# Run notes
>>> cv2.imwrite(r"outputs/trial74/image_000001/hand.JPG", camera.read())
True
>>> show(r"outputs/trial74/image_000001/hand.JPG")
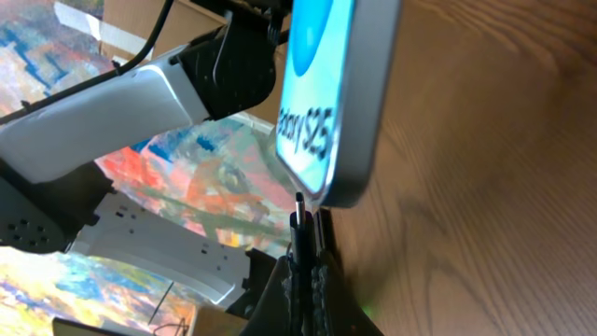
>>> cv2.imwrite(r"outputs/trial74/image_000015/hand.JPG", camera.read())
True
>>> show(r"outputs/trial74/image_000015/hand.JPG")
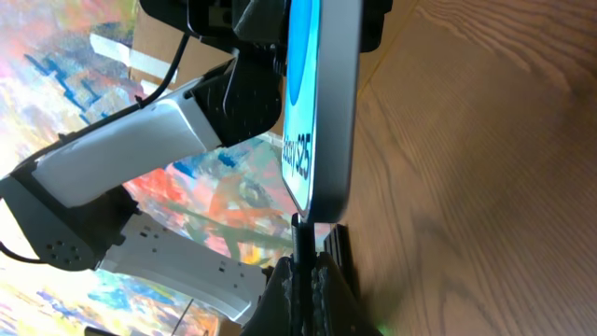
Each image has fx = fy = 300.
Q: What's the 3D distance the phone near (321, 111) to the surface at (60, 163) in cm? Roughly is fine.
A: About 31cm.
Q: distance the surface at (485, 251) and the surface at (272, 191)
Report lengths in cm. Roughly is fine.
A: About 79cm.
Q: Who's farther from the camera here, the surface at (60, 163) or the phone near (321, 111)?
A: The surface at (60, 163).
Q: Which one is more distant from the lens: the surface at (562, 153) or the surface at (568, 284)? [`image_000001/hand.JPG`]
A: The surface at (562, 153).
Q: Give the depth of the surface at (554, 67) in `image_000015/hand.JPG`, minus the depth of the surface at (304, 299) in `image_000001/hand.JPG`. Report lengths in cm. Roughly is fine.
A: 24cm.
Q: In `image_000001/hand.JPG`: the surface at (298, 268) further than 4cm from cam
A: Yep.
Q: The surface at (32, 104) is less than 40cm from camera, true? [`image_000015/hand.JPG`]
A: Nope.
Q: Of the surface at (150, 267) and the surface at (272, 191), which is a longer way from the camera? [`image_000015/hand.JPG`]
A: The surface at (272, 191).
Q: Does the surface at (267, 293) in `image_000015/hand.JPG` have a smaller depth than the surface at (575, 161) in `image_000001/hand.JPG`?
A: Yep.
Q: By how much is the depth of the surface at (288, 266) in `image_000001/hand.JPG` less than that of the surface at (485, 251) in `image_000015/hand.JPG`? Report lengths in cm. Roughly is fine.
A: 22cm.
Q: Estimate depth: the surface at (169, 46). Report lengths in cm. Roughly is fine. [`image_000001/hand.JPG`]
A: About 74cm.
